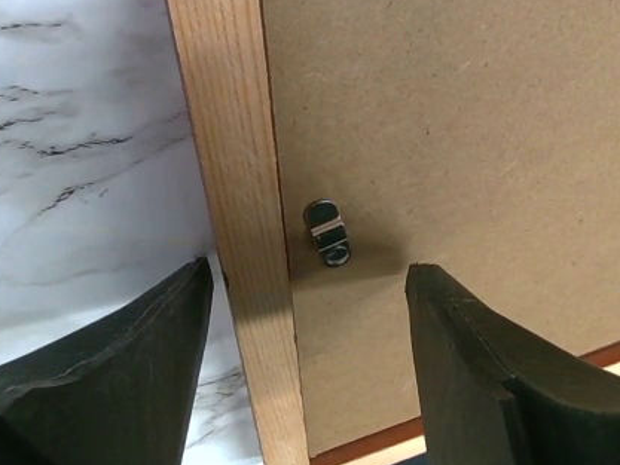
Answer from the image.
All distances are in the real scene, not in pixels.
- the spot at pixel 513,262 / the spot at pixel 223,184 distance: 10.3 cm
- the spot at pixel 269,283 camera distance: 14.4 cm
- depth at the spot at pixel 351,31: 11.5 cm
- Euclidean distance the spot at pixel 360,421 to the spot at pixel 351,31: 14.7 cm
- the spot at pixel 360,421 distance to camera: 21.4 cm
